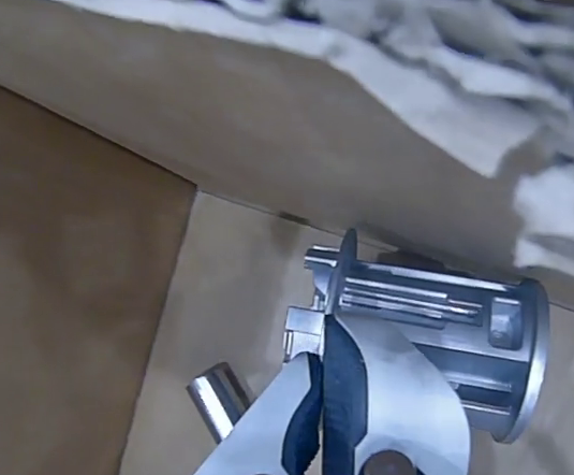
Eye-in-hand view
Which is closest to the camera between the surface at (377,402) and the surface at (208,228)? Reply in plain English.

Of the surface at (377,402) and the surface at (208,228), the camera is closer to the surface at (377,402).

Checking: how far is the slim metal rod at (216,392) from my camera right now? Reply in plain English.

The slim metal rod at (216,392) lies at roughly 18.7 cm from the camera.

How far are the slim metal rod at (216,392) and the surface at (240,472) from each other? Reply in plain English.

The distance separating the slim metal rod at (216,392) and the surface at (240,472) is roughly 10.0 cm.

